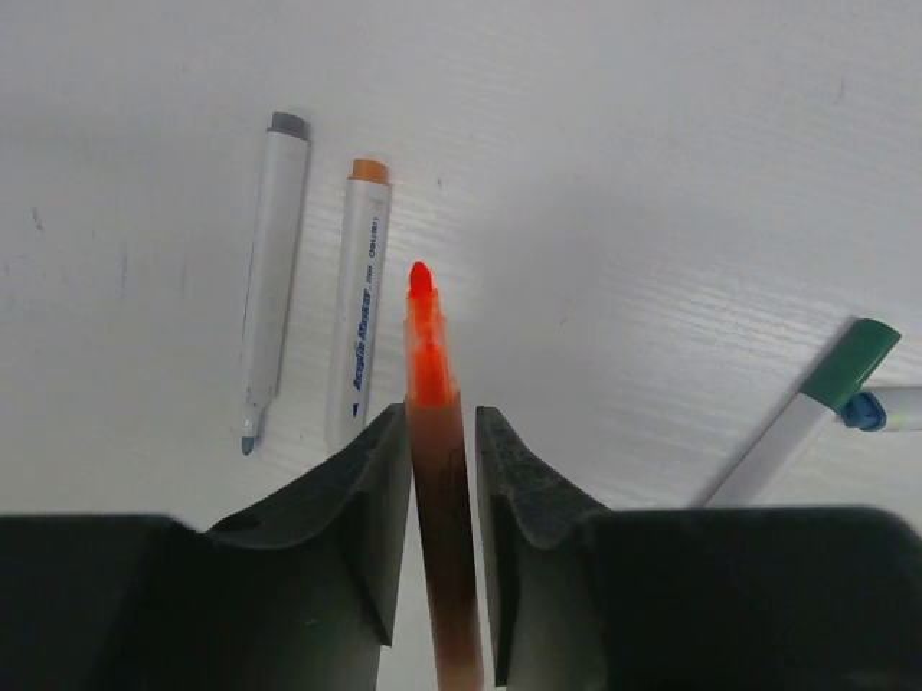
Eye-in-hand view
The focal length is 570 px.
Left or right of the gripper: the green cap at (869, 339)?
Right.
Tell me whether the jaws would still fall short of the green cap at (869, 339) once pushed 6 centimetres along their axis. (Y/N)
N.
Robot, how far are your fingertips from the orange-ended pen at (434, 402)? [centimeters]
1.8 centimetres.
